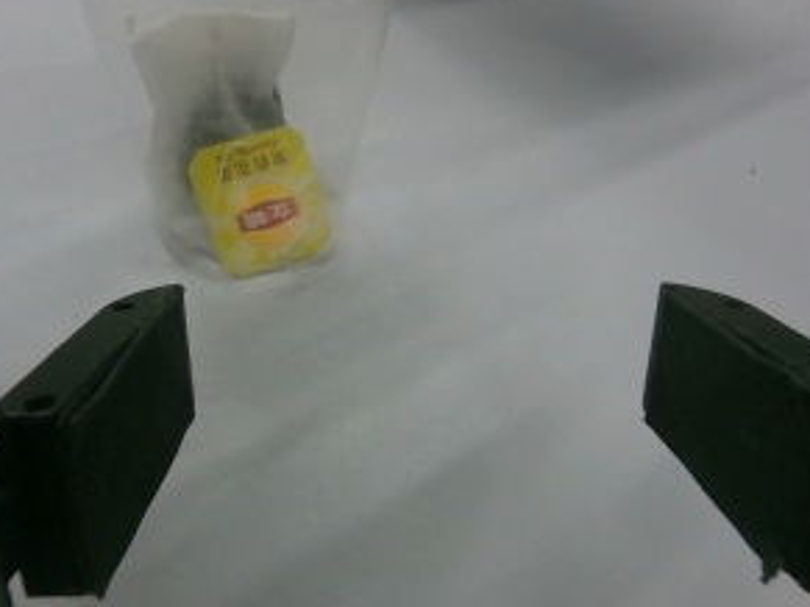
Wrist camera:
How wide is the yellow tag @ (257, 185), so I know how far to open the claw (centimeters)? Use a full sentence. -> A gripper closing on the yellow tag @ (257, 185) needs an opening of about 3 cm.
Estimate the camera's range to the yellow tag @ (257, 185). (in centimeters) Use a full sentence. -> From the lens, the yellow tag @ (257, 185) is about 14 cm away.
